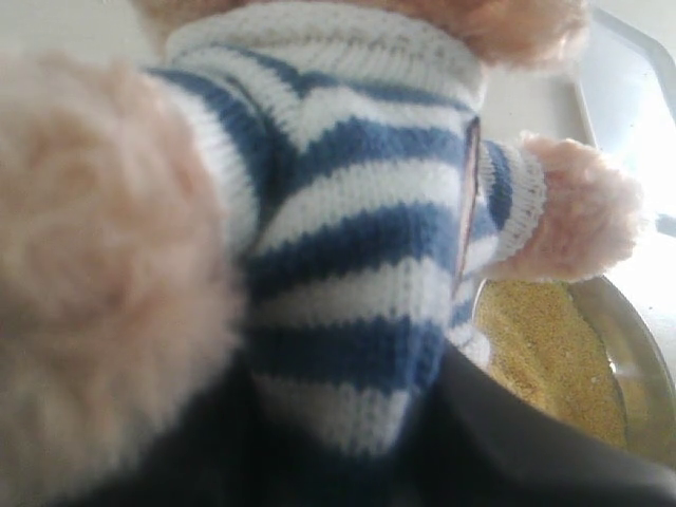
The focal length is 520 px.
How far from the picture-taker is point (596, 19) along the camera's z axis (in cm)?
58.1

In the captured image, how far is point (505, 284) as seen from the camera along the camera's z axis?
28.2cm

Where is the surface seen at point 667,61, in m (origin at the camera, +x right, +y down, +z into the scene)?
(0.393, -0.199, 0.622)

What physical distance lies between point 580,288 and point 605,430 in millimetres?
74

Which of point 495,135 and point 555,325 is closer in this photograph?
point 555,325

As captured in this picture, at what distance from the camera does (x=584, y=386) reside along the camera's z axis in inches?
11.00

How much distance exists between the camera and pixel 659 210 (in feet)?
1.54

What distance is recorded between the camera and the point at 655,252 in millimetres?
437

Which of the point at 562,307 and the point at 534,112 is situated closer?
the point at 562,307

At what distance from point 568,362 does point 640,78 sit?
0.43 meters

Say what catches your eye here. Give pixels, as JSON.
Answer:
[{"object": "shirt", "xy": [349, 263]}]

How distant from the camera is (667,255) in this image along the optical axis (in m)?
0.44

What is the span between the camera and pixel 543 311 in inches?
11.29

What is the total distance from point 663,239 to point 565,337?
23.3cm

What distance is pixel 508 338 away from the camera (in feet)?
0.88

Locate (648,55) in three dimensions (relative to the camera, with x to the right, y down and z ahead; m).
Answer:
(0.361, -0.202, 0.607)

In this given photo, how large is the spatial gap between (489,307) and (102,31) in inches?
9.97

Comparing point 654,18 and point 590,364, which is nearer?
point 590,364
